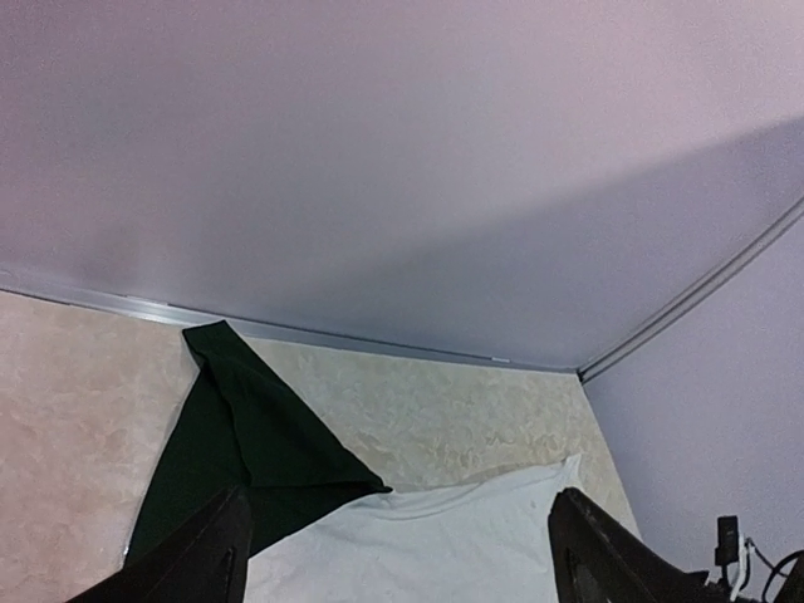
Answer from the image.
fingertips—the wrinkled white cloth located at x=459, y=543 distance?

about 39 centimeters

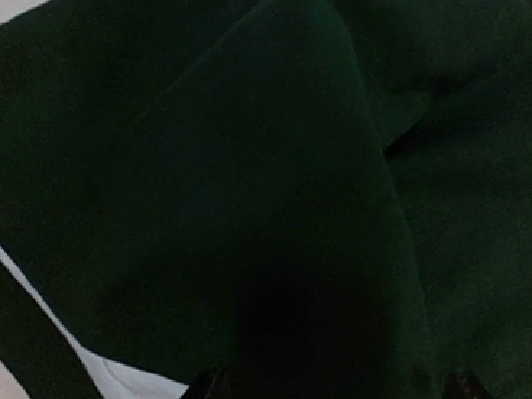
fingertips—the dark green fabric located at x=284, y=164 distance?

about 7 centimeters

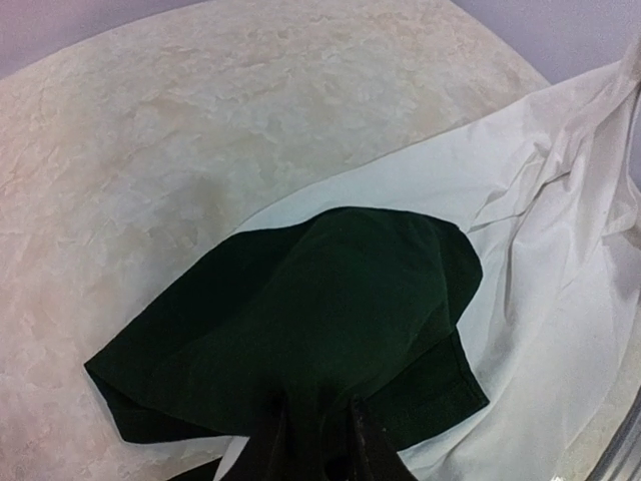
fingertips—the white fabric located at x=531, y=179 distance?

about 30 centimeters

